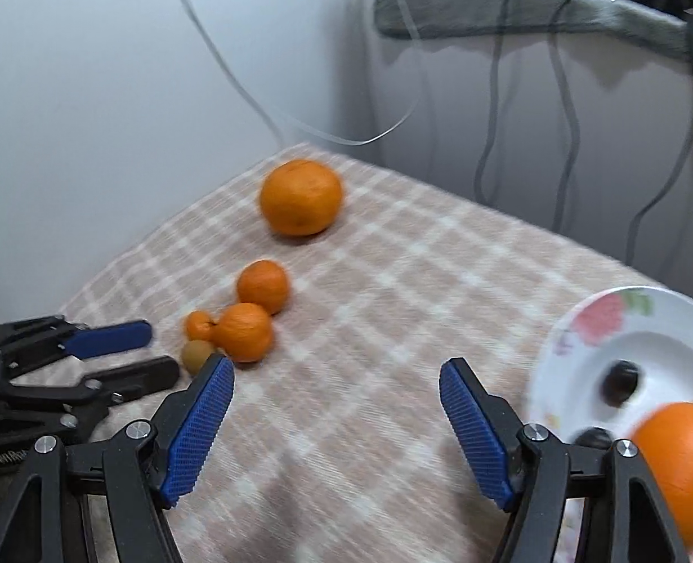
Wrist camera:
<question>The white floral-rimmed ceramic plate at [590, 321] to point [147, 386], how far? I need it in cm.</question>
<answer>That's roughly 23.7 cm.</answer>
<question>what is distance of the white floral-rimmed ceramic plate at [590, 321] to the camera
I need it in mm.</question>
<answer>About 157 mm.</answer>
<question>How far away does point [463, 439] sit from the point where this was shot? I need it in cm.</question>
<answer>Approximately 9.2 cm.</answer>
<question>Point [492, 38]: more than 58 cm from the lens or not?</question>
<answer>no</answer>
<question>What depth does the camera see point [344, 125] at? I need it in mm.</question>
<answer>509 mm, roughly.</answer>
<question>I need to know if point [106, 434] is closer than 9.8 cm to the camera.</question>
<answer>no</answer>
